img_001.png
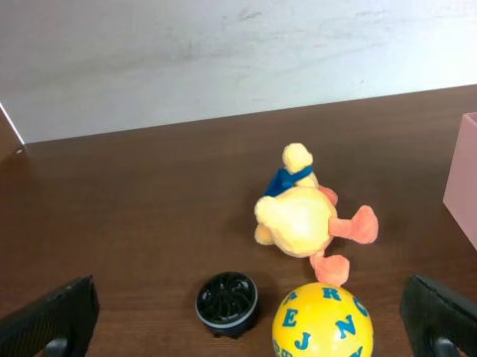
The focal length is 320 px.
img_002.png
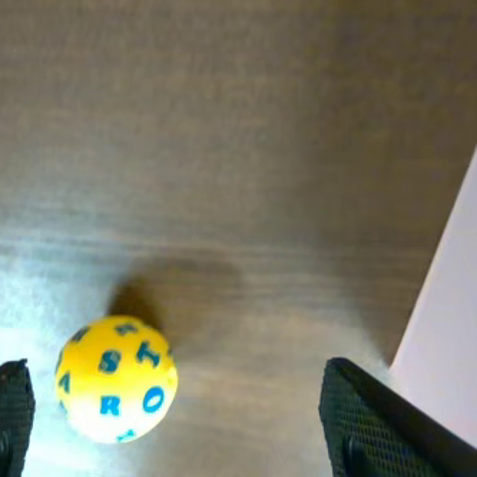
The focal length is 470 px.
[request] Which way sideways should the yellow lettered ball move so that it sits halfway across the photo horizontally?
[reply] Right
